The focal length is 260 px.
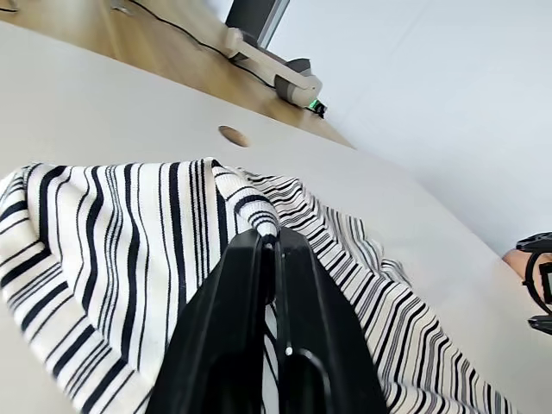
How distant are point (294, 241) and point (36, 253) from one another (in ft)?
0.415

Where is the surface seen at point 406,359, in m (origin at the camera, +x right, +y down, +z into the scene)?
(0.106, 0.115, 0.218)

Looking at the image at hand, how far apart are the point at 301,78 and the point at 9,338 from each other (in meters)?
0.776

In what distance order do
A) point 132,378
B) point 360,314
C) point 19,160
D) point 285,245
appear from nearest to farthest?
point 285,245
point 132,378
point 19,160
point 360,314

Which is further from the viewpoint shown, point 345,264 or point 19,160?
point 345,264

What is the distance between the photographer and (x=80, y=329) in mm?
113

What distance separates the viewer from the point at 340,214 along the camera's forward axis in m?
0.353

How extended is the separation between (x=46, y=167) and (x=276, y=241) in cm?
14.4

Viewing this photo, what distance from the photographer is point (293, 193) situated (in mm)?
314

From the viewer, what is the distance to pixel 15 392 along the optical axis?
9.6 cm

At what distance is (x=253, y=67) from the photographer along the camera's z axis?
28.93 inches

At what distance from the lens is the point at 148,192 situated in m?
0.139

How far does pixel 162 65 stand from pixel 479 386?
588 millimetres

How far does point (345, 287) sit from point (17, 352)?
21.7 centimetres

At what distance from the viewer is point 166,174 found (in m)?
0.139

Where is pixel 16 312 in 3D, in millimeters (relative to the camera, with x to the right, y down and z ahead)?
(-110, 38, 108)

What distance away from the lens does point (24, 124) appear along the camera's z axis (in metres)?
0.186

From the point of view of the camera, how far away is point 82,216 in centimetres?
13.2

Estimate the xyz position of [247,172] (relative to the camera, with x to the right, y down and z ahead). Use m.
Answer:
(-0.038, -0.058, 0.310)

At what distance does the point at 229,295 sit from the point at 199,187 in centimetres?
8.6

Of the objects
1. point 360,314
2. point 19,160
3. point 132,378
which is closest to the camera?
point 132,378

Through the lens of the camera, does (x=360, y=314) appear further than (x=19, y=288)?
Yes
